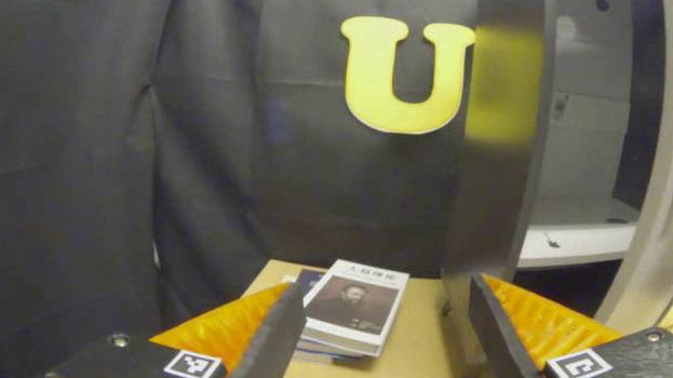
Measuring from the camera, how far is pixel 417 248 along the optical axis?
0.885 meters

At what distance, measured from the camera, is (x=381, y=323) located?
0.568m

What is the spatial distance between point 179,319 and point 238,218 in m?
0.448

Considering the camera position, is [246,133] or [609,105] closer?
[609,105]

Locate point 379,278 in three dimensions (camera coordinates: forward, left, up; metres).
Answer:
(0.724, -0.087, -0.222)

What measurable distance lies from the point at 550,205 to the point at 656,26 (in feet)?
1.614

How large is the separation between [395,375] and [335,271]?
286 millimetres

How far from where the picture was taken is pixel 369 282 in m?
0.706

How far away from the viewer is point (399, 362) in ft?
1.938

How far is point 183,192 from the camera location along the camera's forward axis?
2.801ft

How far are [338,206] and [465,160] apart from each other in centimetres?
35.2

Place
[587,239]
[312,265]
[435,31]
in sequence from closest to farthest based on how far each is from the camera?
[587,239]
[435,31]
[312,265]

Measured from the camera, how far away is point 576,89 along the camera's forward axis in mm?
548

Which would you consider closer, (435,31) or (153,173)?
(435,31)

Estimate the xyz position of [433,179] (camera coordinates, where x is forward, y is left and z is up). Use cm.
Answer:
(81.7, -23.5, 2.2)

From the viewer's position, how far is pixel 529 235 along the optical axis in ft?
1.469

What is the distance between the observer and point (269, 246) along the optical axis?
928mm

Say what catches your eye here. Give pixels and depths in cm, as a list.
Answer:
- pale shelf (574, 243): 41.2 cm
- cabinet (508, 76): 40.1 cm
- book (351, 309): 60.3 cm
